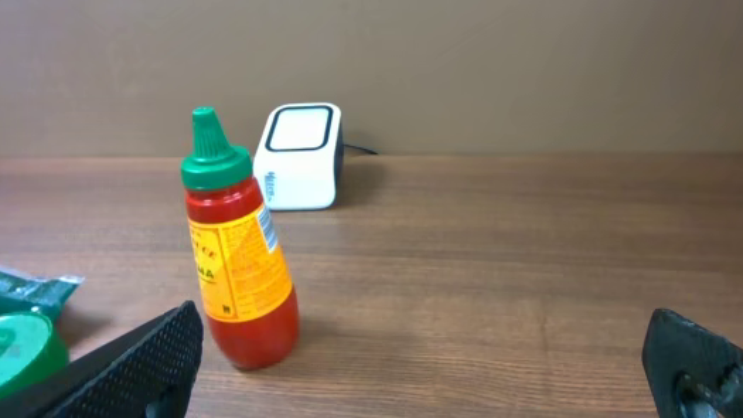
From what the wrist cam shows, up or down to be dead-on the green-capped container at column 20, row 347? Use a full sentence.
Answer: Judging by the wrist camera, the tool tip reaches alignment with the green-capped container at column 20, row 347 by moving down.
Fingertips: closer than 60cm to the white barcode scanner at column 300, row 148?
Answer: Yes.
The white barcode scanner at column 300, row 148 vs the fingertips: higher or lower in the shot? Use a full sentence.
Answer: The white barcode scanner at column 300, row 148 is higher in the shot.
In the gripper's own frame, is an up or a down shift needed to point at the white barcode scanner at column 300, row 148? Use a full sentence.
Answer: In the gripper frame, pointing straight at the white barcode scanner at column 300, row 148 requires the gripper to move down.
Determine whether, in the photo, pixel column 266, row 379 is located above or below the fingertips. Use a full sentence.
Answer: Pixel column 266, row 379 appears below the fingertips in the photo.
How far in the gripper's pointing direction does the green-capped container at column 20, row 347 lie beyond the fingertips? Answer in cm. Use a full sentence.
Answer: Measured along the approach axis, the fingertips are short of the green-capped container at column 20, row 347 by 10.2cm.
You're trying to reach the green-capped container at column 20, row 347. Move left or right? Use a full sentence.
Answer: In this image, the green-capped container at column 20, row 347 sits on the gripper's left.
